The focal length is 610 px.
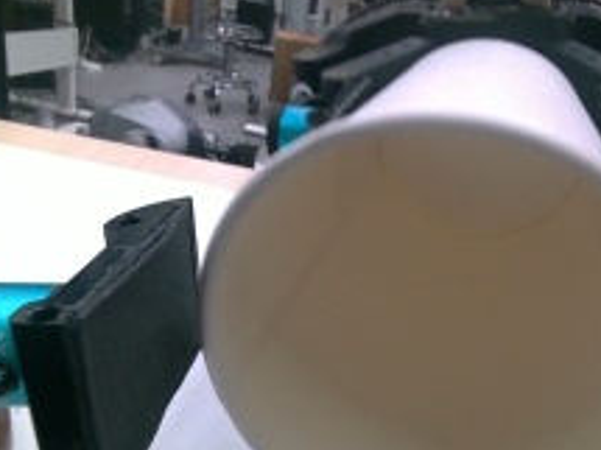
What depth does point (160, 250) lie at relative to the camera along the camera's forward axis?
0.09m

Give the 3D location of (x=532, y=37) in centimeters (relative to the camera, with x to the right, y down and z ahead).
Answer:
(7.0, -5.7, 17.7)

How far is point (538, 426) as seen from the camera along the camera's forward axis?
0.365 feet

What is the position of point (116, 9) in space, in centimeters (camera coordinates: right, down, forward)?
(-102.3, -121.0, 356.0)

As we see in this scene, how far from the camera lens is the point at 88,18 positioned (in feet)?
11.81

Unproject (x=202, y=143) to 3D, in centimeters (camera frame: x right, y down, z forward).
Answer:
(-33.0, -28.0, 215.4)

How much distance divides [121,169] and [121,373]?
49.0 cm

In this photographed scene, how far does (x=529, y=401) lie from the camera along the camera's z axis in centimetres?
11.4

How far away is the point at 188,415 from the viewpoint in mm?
277

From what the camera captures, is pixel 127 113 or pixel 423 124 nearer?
pixel 423 124

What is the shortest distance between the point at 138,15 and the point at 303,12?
1.00 meters

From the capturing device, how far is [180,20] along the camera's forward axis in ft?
13.49

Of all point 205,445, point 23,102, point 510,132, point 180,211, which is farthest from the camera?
point 23,102

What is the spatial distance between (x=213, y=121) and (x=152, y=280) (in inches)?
117.58

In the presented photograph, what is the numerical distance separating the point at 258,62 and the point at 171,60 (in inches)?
22.45

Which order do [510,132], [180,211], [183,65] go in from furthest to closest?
[183,65] → [180,211] → [510,132]

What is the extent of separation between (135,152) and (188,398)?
1.187ft

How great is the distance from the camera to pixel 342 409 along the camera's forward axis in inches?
4.75

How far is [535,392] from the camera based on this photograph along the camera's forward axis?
0.373ft

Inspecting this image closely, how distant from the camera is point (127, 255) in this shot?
0.09 meters

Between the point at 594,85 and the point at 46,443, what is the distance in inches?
5.67

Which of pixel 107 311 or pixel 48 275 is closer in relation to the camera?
pixel 107 311

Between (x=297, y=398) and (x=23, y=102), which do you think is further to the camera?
(x=23, y=102)
